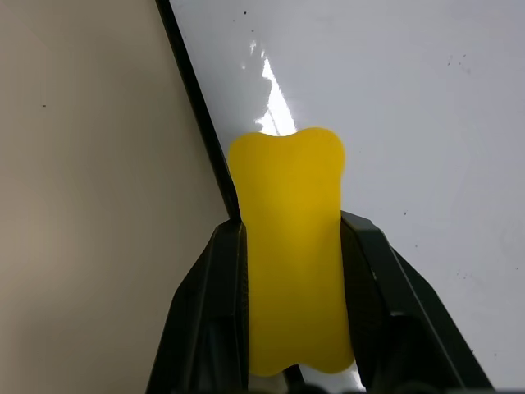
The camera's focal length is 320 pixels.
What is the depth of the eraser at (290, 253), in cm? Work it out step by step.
True span ~ 6.0 cm
Edge pixels: (285, 136), (295, 364)
Apparent span = sqrt((295 - 285)**2 + (364 - 136)**2) = 228 px
Depth = focal length * true span / apparent span = 320 * 6.0 / 228 = 8.4 cm
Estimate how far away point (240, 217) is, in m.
0.091
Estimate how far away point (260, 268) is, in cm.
8.3
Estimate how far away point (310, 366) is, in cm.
7.8
